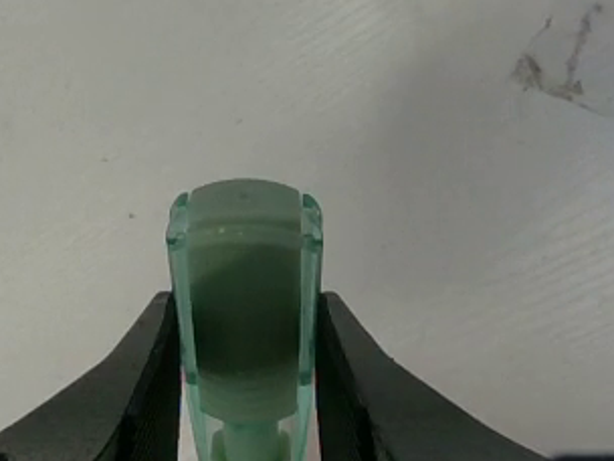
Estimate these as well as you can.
The nearer to the camera, of pixel column 118, row 158 and the pastel green highlighter @ column 245, row 308, is the pastel green highlighter @ column 245, row 308.
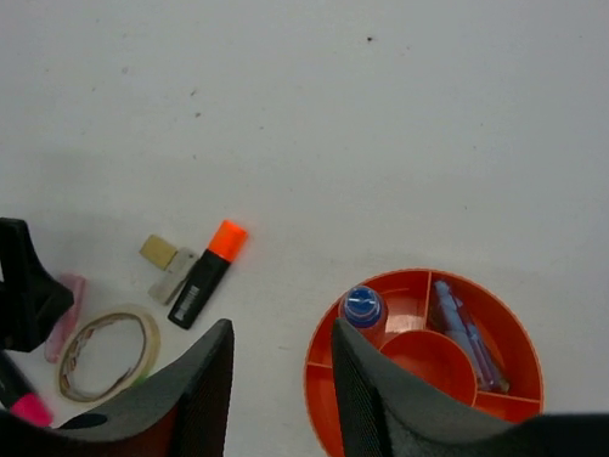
The nearer to the camera, of the orange-tipped highlighter @ column 202, row 274 and pixel column 269, row 4, is the orange-tipped highlighter @ column 202, row 274.
